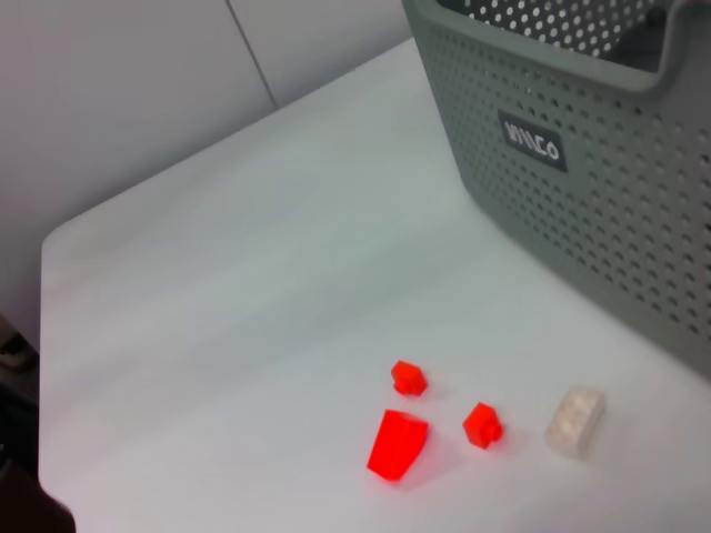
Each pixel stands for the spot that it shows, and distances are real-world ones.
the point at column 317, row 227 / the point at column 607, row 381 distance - 27.8 cm
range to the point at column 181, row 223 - 64.1 cm
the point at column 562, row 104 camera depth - 29.2 cm
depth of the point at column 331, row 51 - 79.6 cm
